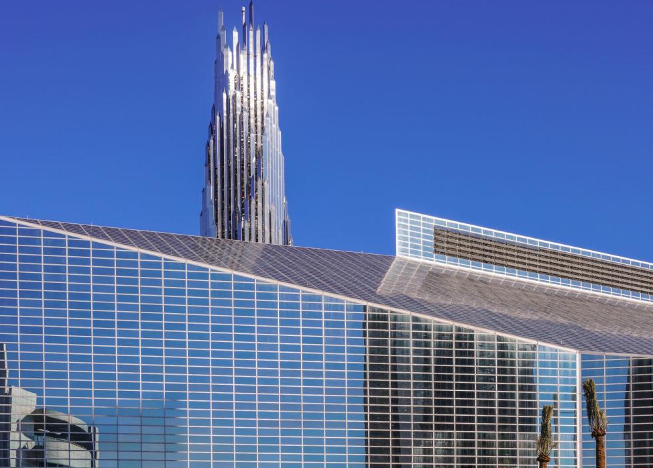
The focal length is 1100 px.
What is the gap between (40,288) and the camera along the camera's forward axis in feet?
253

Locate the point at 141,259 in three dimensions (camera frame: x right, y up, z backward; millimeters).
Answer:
(-13266, -1852, -79074)

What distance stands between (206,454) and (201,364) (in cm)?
635

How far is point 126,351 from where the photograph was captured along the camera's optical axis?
77.3 m

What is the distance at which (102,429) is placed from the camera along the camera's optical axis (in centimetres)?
7529

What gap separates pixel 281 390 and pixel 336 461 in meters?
6.46

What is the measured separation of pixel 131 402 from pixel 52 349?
6526 millimetres

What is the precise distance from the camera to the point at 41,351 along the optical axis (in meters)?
75.9

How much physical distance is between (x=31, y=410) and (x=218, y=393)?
12.8 meters

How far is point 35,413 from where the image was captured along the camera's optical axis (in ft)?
245

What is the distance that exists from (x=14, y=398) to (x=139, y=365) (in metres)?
8.54

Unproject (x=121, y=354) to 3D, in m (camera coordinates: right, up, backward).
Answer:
(-14.34, -8.41, -77.12)

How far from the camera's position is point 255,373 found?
7906cm

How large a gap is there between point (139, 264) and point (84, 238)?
4.30 m

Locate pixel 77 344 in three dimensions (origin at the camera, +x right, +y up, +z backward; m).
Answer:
(-17.25, -7.69, -76.59)

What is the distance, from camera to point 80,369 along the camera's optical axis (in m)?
76.1

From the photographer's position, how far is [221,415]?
255 ft

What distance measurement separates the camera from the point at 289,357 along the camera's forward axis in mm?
79931
